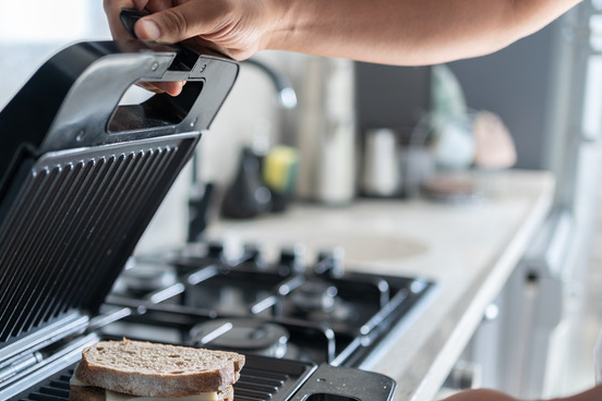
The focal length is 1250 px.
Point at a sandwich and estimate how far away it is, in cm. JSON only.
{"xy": [155, 385], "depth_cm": 94.1}
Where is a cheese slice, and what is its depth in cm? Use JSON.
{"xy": [149, 399], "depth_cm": 94.1}
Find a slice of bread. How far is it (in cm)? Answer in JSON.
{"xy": [156, 368], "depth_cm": 96.8}
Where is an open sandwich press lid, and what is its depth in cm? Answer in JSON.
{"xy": [41, 218], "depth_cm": 93.5}
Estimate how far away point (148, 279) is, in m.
1.432
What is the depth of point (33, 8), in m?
1.377
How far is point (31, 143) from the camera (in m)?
0.841
